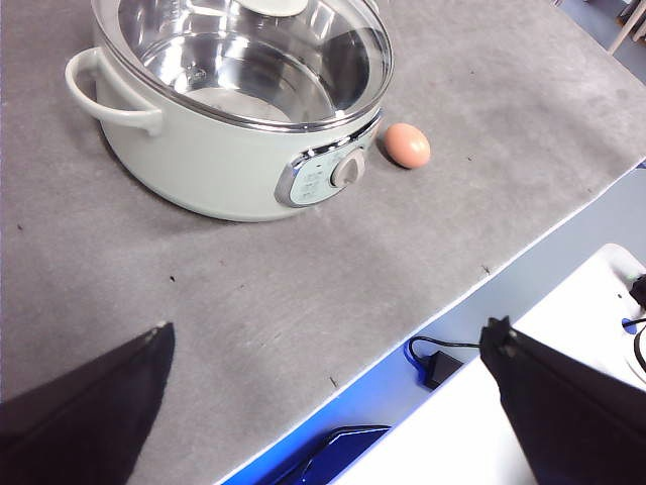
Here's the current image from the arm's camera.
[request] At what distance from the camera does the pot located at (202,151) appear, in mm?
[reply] roughly 334 millimeters
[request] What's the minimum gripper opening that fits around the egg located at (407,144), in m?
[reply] roughly 0.063 meters
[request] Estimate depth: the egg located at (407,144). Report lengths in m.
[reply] roughly 0.528 meters
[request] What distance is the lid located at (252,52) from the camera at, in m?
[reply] roughly 0.473 meters
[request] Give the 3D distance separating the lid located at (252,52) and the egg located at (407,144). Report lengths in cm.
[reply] roughly 19.6 centimeters
